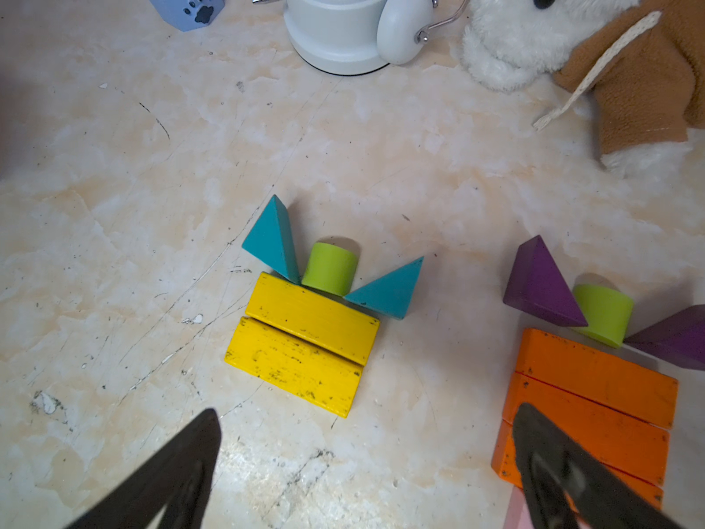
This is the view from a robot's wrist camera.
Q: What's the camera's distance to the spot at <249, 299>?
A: approx. 22 cm
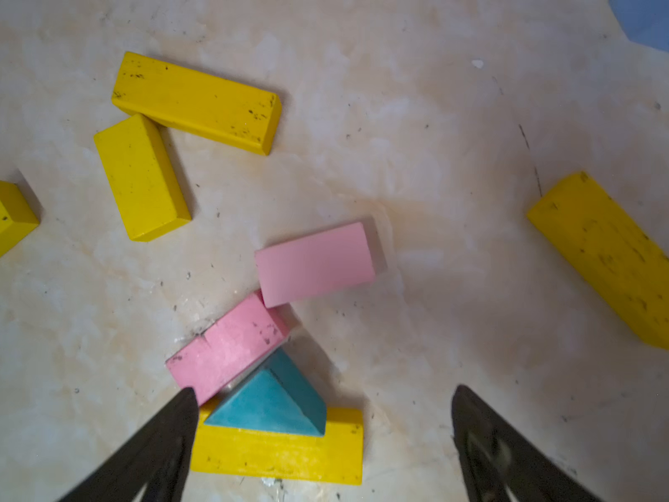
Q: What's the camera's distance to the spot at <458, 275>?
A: approx. 17 cm
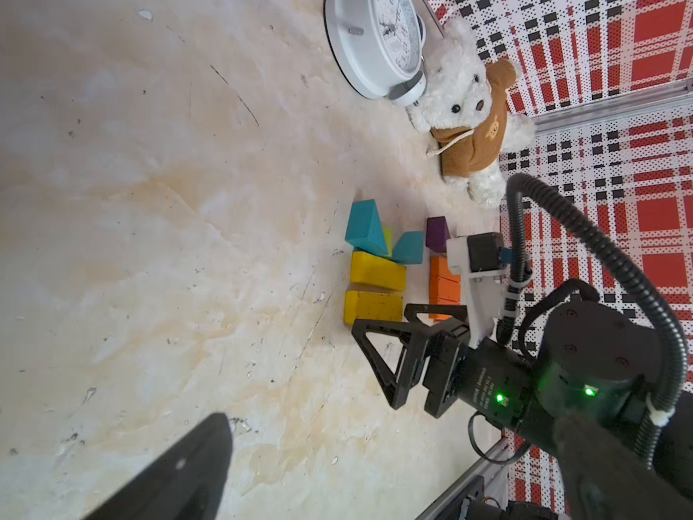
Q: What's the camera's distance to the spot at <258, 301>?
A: approx. 27 cm
